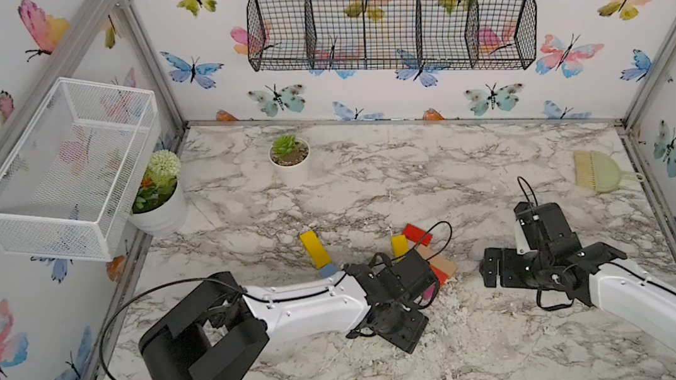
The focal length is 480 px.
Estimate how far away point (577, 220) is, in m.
1.05
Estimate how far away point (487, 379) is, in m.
0.84
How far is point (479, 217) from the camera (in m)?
1.06
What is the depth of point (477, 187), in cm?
110.7
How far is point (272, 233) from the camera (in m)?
1.03
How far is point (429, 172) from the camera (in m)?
1.14
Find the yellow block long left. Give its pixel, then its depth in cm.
(321, 259), 98.3 cm
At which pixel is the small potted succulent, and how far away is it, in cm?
(289, 154), 105.8 cm
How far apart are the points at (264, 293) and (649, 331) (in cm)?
43.9
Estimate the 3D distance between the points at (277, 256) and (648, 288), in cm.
68.6
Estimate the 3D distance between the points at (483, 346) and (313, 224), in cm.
42.9
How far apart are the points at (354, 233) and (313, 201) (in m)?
0.13
